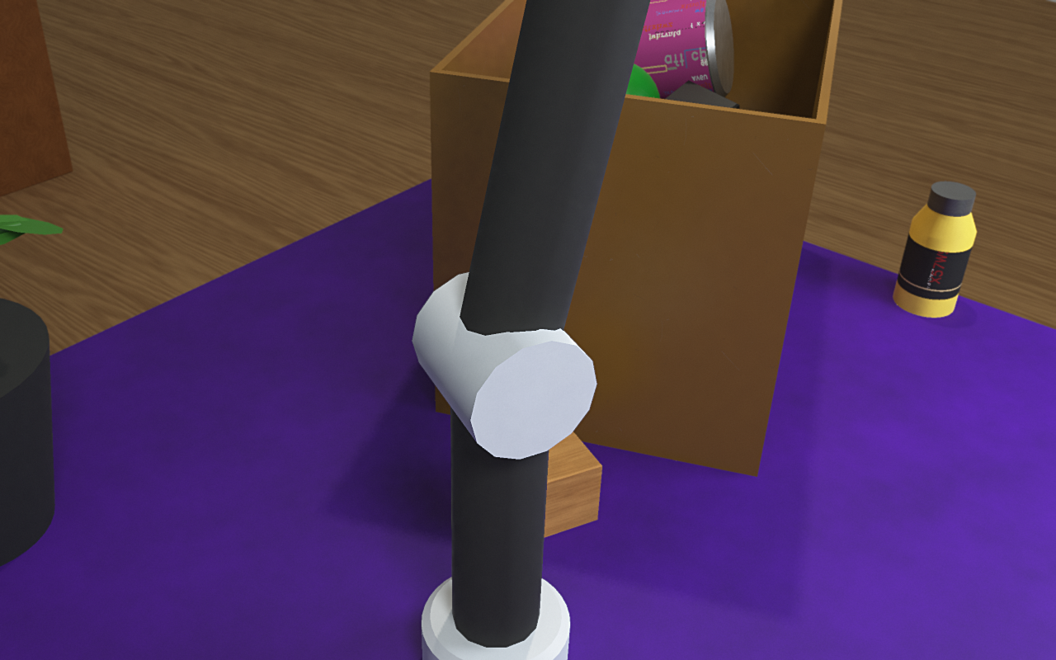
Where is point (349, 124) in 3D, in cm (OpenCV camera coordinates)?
(-54.4, -62.7, 329.9)

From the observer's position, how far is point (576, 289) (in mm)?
602

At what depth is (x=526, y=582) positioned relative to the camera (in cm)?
46.3

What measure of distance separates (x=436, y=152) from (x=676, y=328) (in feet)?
0.533

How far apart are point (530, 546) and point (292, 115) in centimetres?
306.8

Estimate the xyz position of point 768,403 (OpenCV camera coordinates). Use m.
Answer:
(0.135, 0.041, 0.607)

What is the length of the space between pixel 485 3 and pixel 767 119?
4.058 metres

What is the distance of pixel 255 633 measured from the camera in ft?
1.727

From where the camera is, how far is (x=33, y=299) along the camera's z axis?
7.904ft

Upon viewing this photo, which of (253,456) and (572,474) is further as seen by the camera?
(253,456)

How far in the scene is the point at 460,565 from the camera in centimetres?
46.2

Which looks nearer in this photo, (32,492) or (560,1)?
(560,1)

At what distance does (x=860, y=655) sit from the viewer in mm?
527

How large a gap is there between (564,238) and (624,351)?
24.6 cm

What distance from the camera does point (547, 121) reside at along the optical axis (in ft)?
1.166

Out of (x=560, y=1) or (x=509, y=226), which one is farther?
(x=509, y=226)

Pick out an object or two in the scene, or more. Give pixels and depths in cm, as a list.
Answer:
- bottle (937, 252): 76.3 cm

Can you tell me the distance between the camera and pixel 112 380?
2.277 ft
